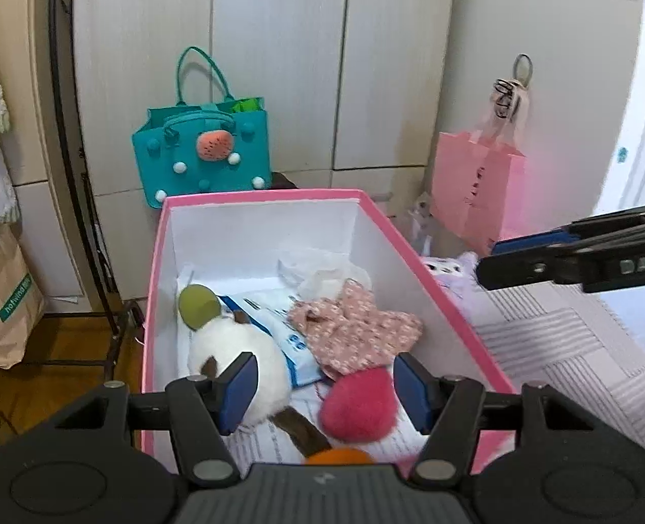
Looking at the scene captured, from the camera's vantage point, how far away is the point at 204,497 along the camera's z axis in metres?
0.049

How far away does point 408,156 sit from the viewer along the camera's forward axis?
3.891ft

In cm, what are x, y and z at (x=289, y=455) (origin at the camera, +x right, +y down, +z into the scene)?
(-2.4, 14.1, 25.2)

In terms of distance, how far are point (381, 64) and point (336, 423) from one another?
100.2 centimetres

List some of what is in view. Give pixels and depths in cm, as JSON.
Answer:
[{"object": "striped cloth", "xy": [572, 344], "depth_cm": 38.4}]

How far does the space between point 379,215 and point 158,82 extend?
29.72 inches

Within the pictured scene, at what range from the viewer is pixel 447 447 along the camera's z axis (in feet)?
0.216

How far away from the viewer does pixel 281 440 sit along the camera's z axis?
10.30 inches

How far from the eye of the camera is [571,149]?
66.0 cm

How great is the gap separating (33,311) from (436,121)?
1.402 meters

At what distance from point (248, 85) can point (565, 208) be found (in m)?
0.817

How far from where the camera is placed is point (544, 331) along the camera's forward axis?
401 millimetres

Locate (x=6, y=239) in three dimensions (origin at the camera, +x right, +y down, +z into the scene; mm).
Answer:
(-914, -71, 818)

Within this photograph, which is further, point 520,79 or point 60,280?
point 60,280

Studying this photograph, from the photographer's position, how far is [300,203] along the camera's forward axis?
384 mm

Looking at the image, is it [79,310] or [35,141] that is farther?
[79,310]

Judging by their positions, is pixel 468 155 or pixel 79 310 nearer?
pixel 468 155

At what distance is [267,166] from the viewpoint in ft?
2.790
